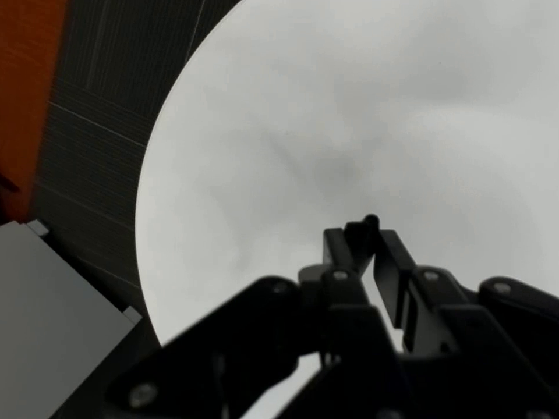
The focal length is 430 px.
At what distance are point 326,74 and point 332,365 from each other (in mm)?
298

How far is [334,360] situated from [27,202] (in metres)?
1.472

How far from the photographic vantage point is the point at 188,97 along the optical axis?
380mm

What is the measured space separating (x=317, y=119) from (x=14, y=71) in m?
1.216

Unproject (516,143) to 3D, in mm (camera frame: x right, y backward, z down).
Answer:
(187, -337, -52)

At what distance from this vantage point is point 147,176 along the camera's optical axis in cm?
41.4

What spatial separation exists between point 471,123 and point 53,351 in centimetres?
109.5

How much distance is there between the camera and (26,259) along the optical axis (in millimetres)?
1181

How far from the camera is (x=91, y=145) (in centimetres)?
122.8

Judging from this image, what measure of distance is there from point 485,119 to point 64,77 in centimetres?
118.5

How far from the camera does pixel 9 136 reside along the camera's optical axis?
128.9 cm

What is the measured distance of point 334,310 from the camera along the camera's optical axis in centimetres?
10.3

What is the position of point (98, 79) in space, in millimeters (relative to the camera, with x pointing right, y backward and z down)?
(-494, -1173, -356)

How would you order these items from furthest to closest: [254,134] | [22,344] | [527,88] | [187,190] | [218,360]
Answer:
[22,344]
[187,190]
[254,134]
[527,88]
[218,360]

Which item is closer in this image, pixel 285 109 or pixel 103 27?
pixel 285 109

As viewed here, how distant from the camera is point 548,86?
0.321 metres

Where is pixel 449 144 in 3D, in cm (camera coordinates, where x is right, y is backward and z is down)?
(13.9, -34.8, -5.3)

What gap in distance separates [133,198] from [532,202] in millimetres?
1094

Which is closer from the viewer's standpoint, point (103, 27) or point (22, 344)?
point (22, 344)

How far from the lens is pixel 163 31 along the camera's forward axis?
1094 mm

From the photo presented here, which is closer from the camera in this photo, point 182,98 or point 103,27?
point 182,98

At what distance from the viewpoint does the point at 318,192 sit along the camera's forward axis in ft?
1.258

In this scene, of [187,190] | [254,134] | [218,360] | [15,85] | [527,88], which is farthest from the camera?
[15,85]
